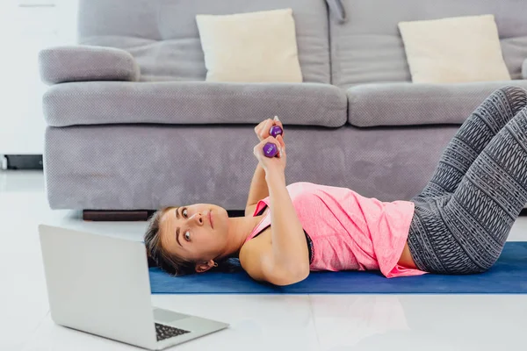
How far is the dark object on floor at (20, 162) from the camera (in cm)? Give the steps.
Endpoints: (3, 162), (42, 162)
Real size ~ 25.4 cm
Size in pixels = 42 - 3 = 39 px
Focal length ~ 710 px
Depth = focal length * real size / size in pixels = 710 * 25.4 / 39 = 462.4 cm
